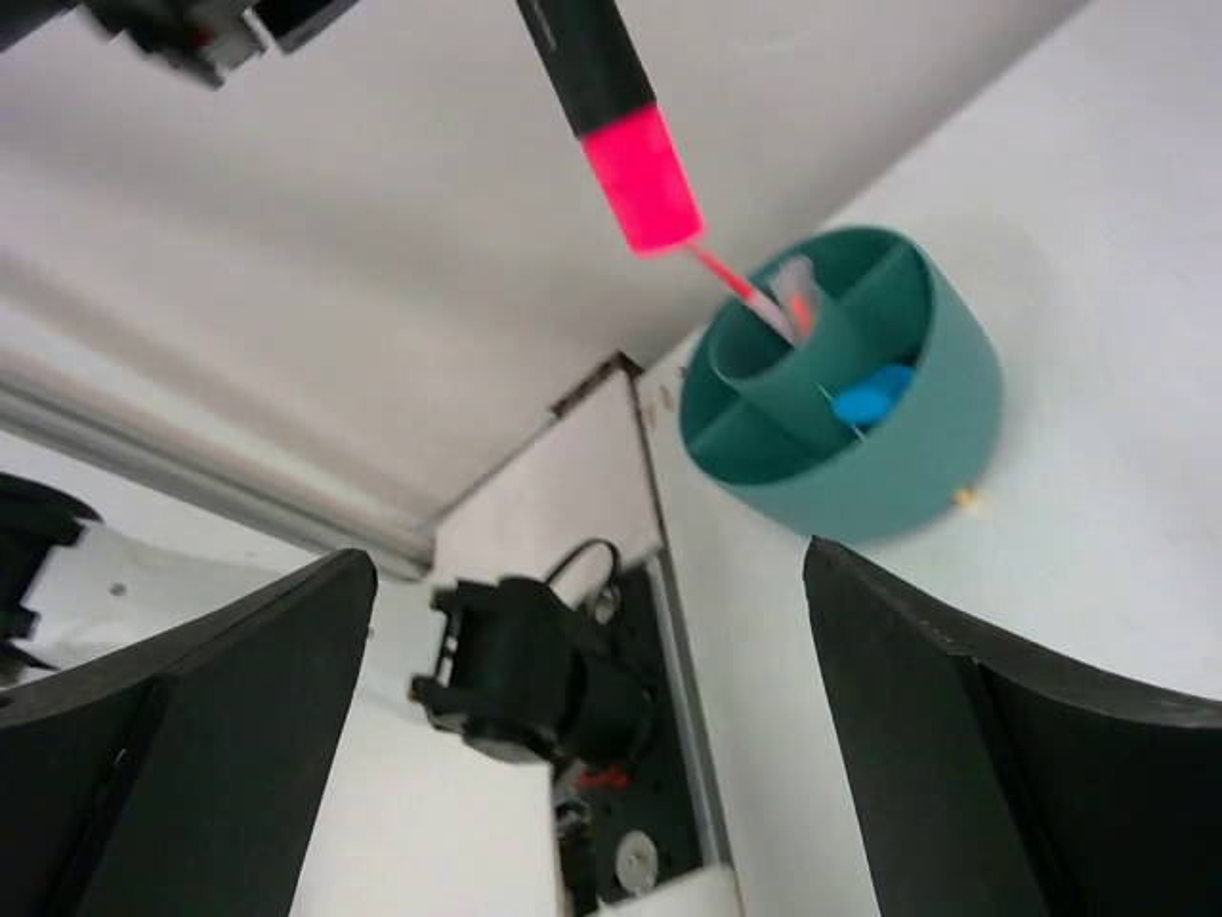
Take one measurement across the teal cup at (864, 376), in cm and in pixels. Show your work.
Physical size ≈ 13.2 cm
Endpoints: (735, 496), (956, 293)
Apparent size = √((956 − 735)² + (496 − 293)²) = 300 px
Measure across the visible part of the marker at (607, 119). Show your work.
Physical size ≈ 2.0 cm
Endpoints: (575, 134), (656, 99)
Apparent size = √((656 − 575)² + (134 − 99)²) = 88 px
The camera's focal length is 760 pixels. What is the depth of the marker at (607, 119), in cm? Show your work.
Distance from the camera = focal length × physical size ÷ apparent size = 760 × 2.0 ÷ 88 = 17.3 cm
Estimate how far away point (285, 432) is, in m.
0.691
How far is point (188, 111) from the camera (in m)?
0.484
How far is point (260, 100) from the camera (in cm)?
48.2
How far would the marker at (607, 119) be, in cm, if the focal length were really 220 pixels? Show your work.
Distance from the camera = focal length × physical size ÷ apparent size = 220 × 2.0 ÷ 88 = 5.0 cm
